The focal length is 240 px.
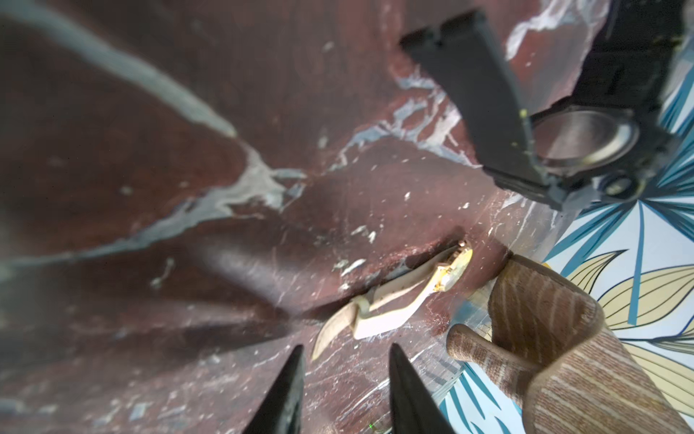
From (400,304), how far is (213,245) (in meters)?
0.096

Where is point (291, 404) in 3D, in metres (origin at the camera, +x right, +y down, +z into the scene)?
(-0.016, 0.051, 0.070)

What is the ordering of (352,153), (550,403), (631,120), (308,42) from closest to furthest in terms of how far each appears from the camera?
(308,42)
(352,153)
(631,120)
(550,403)

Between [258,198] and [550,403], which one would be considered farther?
[550,403]

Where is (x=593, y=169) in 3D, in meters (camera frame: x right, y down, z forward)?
(0.091, -0.016, 0.089)

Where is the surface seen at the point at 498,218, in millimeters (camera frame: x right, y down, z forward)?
(115, 2, 183)

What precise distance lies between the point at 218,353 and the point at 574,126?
0.166 meters

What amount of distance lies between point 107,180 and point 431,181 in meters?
0.102

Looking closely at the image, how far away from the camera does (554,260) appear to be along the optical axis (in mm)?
487

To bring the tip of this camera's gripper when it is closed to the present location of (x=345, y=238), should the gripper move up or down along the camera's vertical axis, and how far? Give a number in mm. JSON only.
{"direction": "up", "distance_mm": 43}

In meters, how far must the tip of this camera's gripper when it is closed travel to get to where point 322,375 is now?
0.058

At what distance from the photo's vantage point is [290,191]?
68 mm

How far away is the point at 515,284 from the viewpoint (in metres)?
0.262

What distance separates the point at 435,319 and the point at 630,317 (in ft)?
1.462

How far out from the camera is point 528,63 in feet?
0.341

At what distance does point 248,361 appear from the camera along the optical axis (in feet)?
0.310

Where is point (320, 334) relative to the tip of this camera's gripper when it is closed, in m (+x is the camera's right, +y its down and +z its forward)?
(-0.012, -0.001, 0.013)

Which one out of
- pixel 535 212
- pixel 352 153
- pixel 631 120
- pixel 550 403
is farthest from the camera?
pixel 535 212

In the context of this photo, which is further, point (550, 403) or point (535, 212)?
point (535, 212)

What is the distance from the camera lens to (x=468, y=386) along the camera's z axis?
0.581 meters

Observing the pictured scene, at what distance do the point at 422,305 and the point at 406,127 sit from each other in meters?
0.137

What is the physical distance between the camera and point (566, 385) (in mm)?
185

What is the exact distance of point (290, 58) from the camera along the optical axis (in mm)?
52

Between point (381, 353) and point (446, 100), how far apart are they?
165 millimetres

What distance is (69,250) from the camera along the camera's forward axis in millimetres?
46

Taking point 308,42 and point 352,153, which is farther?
point 352,153

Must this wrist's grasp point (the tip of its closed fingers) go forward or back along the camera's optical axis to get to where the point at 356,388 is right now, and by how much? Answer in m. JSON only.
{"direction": "forward", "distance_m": 0.091}
